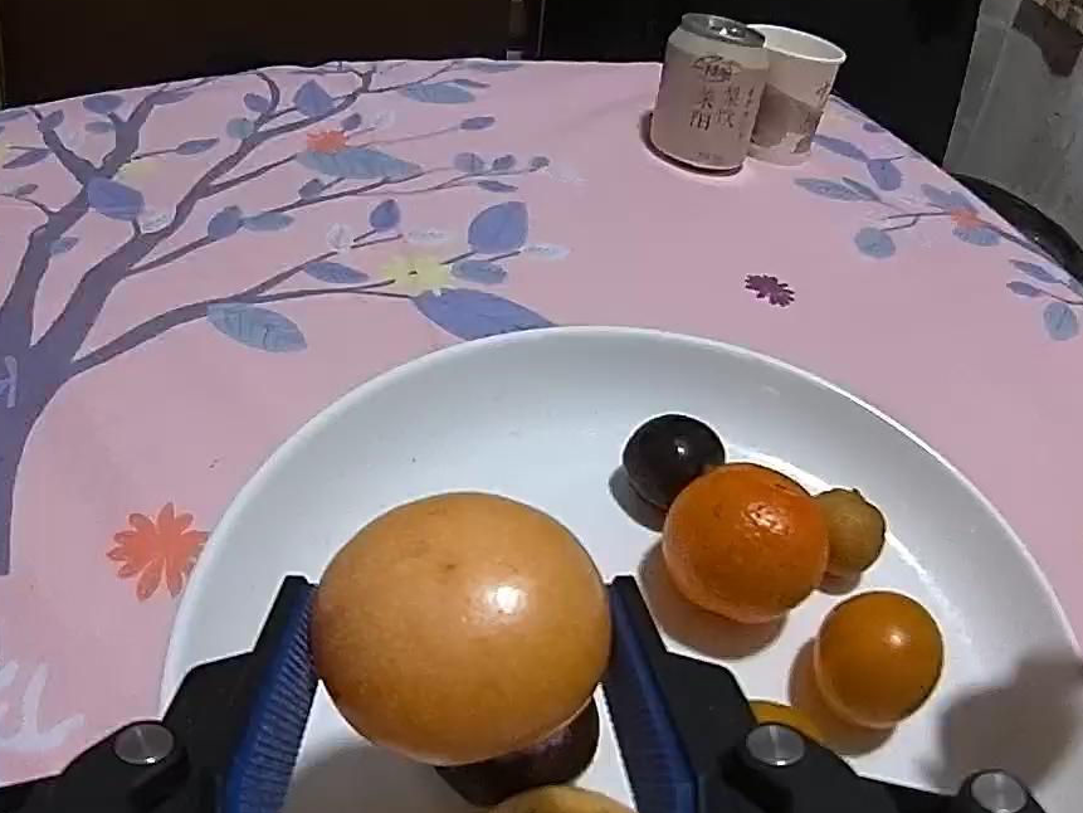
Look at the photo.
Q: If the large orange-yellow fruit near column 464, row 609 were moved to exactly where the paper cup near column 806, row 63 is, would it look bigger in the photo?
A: no
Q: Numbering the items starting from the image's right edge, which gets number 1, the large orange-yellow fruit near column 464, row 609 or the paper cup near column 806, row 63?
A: the paper cup
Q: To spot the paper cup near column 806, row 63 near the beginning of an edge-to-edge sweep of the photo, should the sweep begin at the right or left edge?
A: right
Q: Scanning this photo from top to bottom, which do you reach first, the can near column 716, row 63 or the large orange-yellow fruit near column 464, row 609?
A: the can
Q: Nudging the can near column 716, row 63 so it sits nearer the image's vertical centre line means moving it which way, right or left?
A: left
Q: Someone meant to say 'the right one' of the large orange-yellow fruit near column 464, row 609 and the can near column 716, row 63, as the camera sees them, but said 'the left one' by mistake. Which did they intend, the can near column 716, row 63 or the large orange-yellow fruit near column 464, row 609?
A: the can
